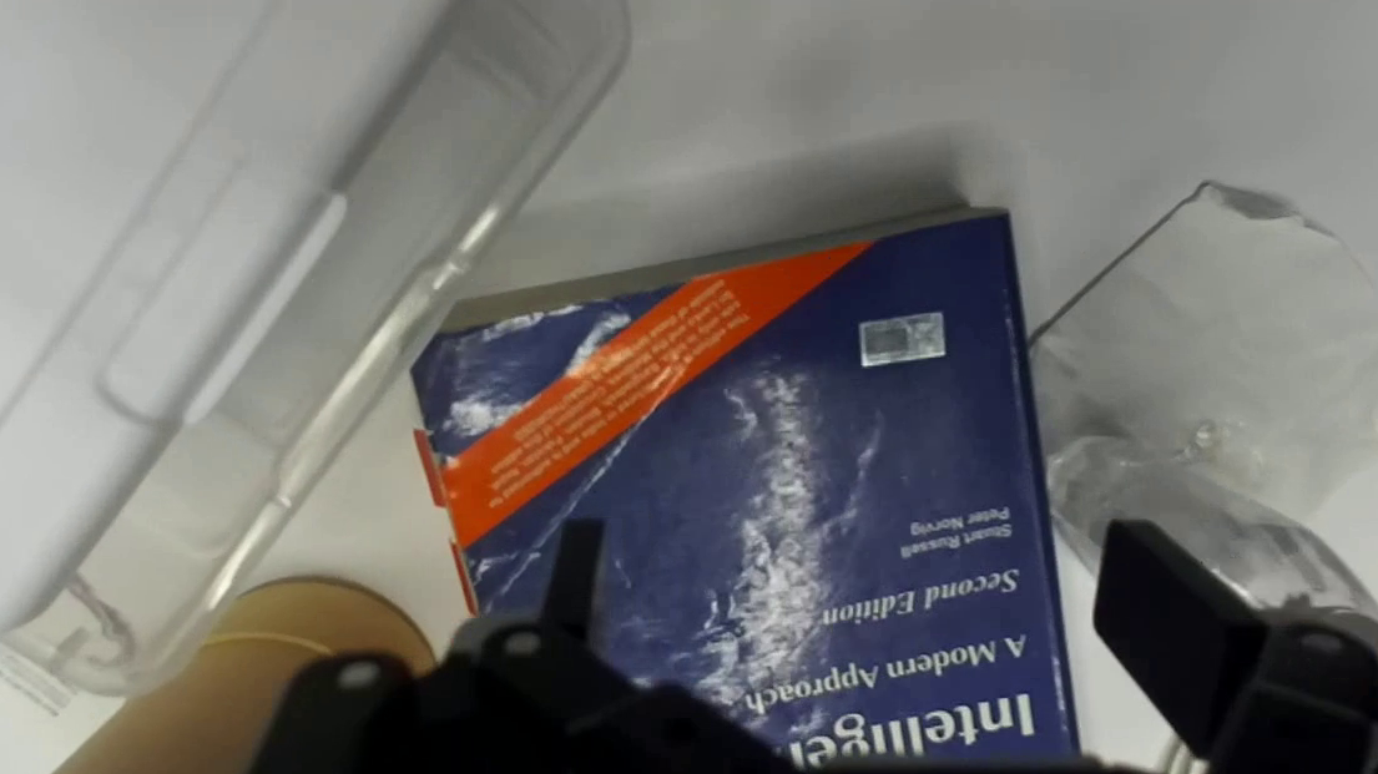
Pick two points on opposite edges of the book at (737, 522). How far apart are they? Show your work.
Physical size ≈ 18.8 cm
Endpoints: (456, 560), (1044, 481)
Size in the image = √((1044 - 456)² + (560 - 481)²) = 593 px
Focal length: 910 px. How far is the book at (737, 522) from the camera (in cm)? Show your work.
Distance = focal length · physical size / size in the image = 910 · 18.8 / 593 = 28.8 cm
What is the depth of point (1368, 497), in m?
0.345
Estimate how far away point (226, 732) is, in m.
0.237
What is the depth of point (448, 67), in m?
0.281
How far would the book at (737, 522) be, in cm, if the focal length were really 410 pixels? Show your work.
Distance = focal length · physical size / size in the image = 410 · 18.8 / 593 = 13.0 cm
